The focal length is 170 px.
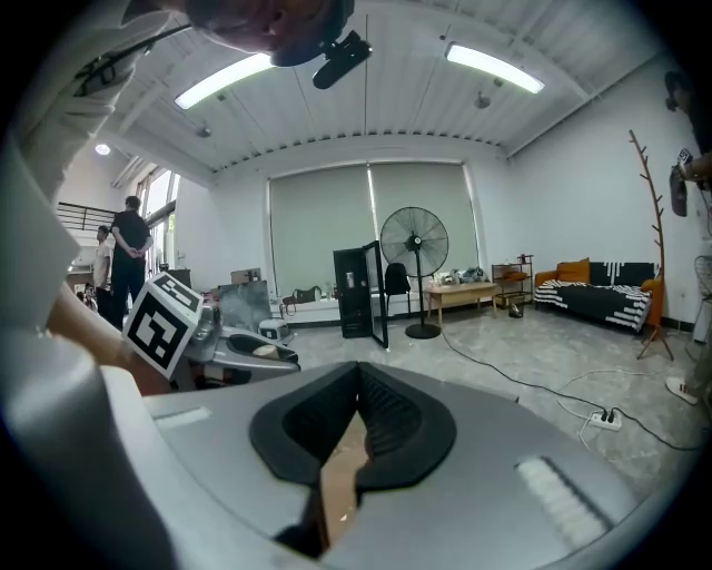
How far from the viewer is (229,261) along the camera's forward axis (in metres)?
2.410

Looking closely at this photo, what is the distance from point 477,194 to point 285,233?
3.183 metres

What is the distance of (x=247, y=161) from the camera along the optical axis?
87.20 inches

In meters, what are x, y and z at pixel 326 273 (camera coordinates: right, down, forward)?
(-0.491, -0.126, 2.562)

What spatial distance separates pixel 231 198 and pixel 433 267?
130.55 inches

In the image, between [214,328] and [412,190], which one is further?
[412,190]

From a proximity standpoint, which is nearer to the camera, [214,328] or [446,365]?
[214,328]

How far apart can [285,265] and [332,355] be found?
5.563 feet

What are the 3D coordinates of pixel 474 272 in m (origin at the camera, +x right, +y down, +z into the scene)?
(1.851, -0.148, 2.386)

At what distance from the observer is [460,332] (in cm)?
167.4

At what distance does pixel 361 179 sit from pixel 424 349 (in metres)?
2.511

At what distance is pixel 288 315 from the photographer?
95.99 inches

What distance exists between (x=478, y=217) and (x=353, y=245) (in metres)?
2.112

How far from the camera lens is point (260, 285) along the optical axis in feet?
7.343

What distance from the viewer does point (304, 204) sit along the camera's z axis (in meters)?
2.487

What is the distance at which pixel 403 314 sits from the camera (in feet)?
7.846

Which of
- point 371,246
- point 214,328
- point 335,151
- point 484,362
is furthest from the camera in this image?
point 335,151

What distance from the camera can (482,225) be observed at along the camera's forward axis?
2.278m

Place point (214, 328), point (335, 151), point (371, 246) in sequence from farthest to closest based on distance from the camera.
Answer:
point (335, 151) > point (371, 246) > point (214, 328)

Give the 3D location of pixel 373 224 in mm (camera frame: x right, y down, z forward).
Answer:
(225, -870, 2485)

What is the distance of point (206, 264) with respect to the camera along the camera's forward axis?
2430 mm

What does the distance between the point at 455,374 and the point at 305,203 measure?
2.860 m
